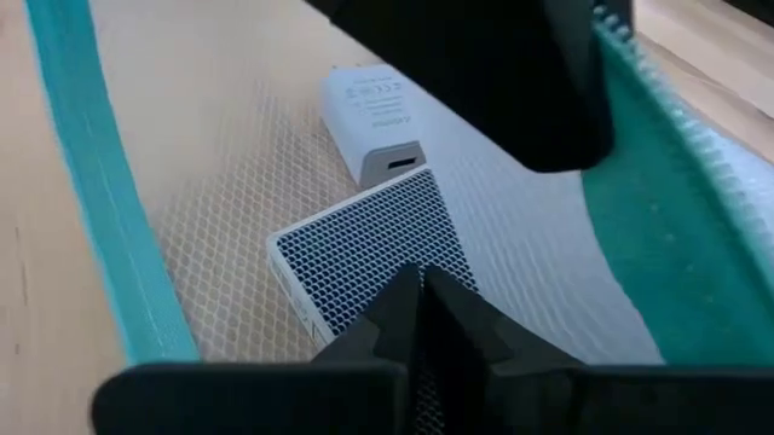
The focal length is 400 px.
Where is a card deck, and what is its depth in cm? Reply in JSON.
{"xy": [362, 261], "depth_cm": 10.8}
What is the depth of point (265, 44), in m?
0.196
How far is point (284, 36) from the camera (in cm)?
20.2
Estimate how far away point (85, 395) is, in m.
0.097
